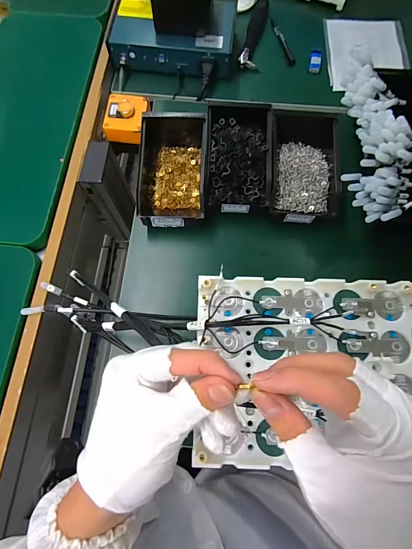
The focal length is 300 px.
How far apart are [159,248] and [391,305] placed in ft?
1.121

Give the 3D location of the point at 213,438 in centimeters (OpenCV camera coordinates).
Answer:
(0.4, 10.0, 18.4)

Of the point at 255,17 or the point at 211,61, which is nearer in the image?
the point at 211,61

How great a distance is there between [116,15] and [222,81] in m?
0.231

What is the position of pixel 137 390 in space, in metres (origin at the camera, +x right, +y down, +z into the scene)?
(-0.044, 0.074, 0.193)

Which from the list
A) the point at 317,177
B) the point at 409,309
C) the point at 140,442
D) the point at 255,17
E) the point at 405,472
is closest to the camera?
the point at 405,472

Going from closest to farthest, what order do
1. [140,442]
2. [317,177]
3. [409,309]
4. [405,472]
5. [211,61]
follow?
[405,472], [140,442], [409,309], [317,177], [211,61]

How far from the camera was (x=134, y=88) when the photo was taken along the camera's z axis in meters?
0.599

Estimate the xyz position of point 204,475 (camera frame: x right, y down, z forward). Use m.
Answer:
(-0.003, 0.306, 0.460)

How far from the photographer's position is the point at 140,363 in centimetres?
19.7

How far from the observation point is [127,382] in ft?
0.645

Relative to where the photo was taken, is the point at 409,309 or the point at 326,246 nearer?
the point at 409,309

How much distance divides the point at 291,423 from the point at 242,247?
14.00 inches

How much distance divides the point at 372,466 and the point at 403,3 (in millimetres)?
977

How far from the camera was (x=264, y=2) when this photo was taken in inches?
25.95

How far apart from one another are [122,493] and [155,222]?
36.2cm

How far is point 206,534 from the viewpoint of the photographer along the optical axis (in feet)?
1.204

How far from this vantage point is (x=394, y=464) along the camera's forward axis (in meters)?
0.151

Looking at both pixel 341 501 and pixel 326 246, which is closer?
pixel 341 501

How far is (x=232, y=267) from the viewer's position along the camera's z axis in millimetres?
509

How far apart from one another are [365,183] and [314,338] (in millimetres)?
235

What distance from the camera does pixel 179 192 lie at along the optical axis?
1.671ft

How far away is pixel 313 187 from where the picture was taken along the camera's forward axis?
478mm
